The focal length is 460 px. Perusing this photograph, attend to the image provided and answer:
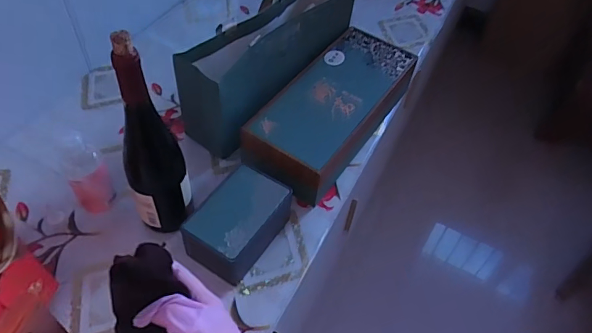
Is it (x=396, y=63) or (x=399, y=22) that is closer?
(x=396, y=63)

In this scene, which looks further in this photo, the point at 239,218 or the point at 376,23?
the point at 376,23

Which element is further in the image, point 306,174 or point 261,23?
point 261,23

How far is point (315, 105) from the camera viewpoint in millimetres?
764

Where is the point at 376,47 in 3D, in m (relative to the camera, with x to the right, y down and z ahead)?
(0.154, -0.228, 0.878)

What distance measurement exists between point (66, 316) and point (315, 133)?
433 mm

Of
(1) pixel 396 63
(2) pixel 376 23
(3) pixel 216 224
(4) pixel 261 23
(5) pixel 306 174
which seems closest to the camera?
(3) pixel 216 224

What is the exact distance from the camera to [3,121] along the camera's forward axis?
2.581 feet

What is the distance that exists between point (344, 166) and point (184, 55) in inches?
12.53

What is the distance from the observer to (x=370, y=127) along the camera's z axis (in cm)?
81.7

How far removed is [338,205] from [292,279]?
0.15 metres

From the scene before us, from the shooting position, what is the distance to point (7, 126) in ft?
2.58

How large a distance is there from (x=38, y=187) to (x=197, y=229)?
12.69 inches

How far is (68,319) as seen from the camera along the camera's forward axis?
0.60m

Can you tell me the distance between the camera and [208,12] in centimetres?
103.3

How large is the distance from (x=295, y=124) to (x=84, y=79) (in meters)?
0.43

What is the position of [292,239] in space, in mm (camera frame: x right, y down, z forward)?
(-5, 113, 708)

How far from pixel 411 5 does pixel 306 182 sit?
25.88 inches

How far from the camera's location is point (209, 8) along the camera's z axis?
1.03 meters

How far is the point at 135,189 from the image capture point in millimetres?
613

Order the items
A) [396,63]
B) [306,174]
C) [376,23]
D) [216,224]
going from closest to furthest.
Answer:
[216,224]
[306,174]
[396,63]
[376,23]

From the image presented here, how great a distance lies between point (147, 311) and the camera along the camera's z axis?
0.36 m

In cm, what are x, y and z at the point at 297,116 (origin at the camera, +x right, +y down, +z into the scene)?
(0.3, -8.1, 74.5)
